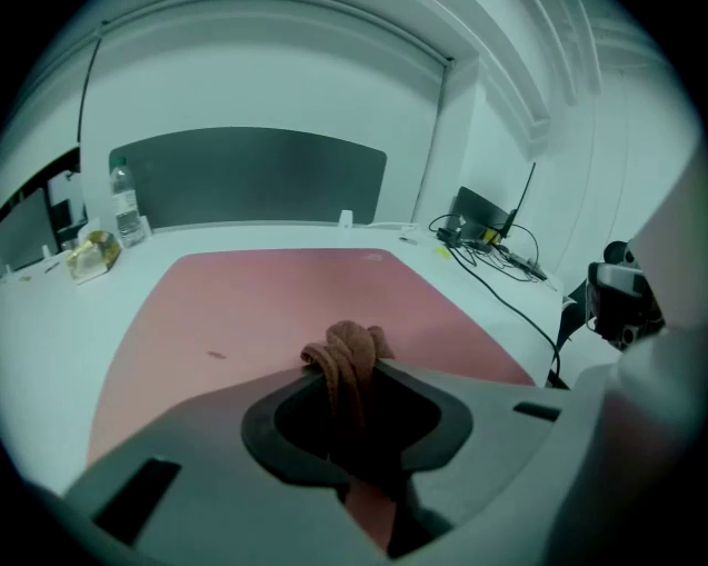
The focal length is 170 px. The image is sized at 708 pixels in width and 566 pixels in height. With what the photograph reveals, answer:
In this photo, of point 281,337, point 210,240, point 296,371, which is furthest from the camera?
point 210,240

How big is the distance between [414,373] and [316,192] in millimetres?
478

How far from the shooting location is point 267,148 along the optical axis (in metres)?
0.31

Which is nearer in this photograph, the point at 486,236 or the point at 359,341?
the point at 359,341

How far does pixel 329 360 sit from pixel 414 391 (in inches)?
1.90

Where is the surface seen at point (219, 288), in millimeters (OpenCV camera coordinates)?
(-177, 7, 187)

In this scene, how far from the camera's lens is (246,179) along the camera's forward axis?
333 millimetres

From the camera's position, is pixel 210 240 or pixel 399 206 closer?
pixel 210 240

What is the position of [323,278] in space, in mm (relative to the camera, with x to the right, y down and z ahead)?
(-45, -7, 251)

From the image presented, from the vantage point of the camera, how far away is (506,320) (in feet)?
0.78

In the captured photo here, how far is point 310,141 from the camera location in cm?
34.0

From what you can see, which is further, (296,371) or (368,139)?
(368,139)

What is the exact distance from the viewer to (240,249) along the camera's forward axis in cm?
28.6

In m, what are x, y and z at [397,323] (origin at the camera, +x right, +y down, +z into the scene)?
(0.052, 0.049, 0.197)

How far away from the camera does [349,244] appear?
0.40 metres

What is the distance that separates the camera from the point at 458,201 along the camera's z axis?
2.175 ft

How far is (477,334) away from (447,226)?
70.7cm

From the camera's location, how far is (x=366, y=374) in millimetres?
90

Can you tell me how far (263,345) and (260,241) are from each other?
26.6 centimetres

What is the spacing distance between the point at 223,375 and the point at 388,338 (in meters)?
0.16

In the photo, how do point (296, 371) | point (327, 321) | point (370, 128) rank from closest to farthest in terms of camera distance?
1. point (296, 371)
2. point (327, 321)
3. point (370, 128)

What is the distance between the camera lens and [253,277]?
0.22m

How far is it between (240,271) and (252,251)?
0.07 metres
